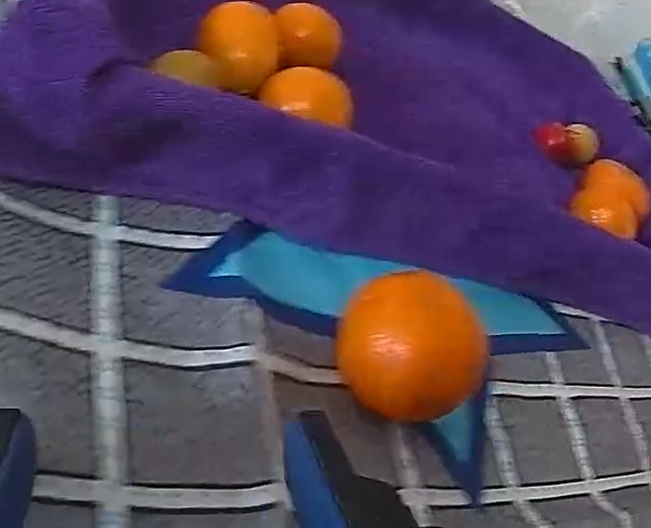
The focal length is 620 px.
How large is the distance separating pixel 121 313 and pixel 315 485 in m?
0.08

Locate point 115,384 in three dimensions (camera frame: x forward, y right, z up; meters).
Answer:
(0.140, -0.049, -0.029)

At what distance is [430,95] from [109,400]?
0.756 feet

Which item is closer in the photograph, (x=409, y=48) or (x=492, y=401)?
(x=492, y=401)

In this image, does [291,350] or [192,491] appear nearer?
[192,491]

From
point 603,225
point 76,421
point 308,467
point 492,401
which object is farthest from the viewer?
point 603,225

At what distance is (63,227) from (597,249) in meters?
0.20

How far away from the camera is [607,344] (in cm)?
25.8

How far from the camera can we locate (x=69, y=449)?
0.402 feet

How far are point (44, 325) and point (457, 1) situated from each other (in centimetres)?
32.7

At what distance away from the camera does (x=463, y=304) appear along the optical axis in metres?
0.17

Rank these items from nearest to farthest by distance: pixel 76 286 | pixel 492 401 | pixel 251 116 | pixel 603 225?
pixel 76 286, pixel 251 116, pixel 492 401, pixel 603 225

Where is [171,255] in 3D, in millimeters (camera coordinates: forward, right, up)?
(174, -44, 2)

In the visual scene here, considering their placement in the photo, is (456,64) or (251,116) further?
(456,64)

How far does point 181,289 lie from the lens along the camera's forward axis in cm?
16.8

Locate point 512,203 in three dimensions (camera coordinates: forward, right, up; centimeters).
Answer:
(21.5, 6.7, 2.1)

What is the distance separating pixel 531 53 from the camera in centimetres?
39.0

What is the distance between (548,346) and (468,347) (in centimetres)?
8.9

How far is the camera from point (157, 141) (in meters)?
0.17

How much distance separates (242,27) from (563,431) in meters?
0.19

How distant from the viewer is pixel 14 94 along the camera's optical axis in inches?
5.78

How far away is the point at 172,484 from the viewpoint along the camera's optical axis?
0.13 m

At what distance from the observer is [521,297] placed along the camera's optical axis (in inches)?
9.58
